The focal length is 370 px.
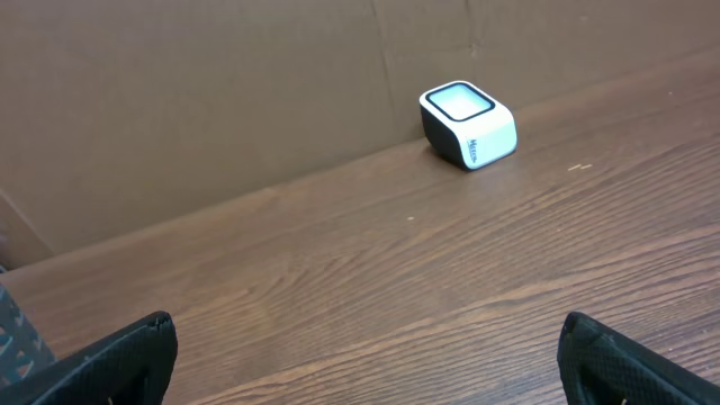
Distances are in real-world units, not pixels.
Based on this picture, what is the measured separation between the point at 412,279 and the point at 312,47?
0.387 metres

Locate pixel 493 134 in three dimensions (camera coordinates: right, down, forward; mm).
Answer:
(174, -92, 487)

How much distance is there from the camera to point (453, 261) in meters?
0.358

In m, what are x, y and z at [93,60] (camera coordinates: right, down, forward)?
(-0.380, -0.202, 0.511)

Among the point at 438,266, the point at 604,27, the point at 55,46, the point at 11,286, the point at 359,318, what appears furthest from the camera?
the point at 604,27

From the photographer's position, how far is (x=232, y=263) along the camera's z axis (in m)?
0.453

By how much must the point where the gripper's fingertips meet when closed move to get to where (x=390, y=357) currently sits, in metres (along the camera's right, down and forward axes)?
(0.023, 0.086, 0.189)

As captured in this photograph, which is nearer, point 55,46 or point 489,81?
point 55,46

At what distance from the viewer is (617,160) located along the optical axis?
435mm

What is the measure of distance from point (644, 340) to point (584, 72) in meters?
0.554

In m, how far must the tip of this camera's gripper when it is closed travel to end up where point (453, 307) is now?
0.234

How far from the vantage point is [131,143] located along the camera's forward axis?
1.871ft

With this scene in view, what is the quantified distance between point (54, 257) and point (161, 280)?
0.301 m

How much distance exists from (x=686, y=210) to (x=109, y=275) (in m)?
0.684

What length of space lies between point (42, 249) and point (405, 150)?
0.650 meters

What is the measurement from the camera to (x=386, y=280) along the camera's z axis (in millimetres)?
358

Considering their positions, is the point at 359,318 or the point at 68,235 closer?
the point at 359,318

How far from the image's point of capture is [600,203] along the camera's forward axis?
377 mm

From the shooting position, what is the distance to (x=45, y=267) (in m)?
0.582

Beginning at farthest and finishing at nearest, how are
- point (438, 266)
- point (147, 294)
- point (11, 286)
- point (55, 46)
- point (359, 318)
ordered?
point (11, 286) > point (55, 46) > point (147, 294) > point (438, 266) > point (359, 318)

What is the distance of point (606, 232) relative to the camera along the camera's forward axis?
338mm

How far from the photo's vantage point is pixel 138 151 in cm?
57.8

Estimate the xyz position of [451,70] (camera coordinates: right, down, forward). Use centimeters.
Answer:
(14.7, -21.9, 60.2)

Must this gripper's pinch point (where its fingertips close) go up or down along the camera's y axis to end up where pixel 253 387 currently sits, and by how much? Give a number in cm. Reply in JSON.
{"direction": "down", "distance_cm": 11.4}

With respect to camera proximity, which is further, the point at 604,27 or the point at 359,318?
the point at 604,27

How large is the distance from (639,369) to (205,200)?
0.658m

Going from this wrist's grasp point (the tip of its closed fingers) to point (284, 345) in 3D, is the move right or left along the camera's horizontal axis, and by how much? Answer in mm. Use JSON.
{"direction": "left", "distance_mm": 68}
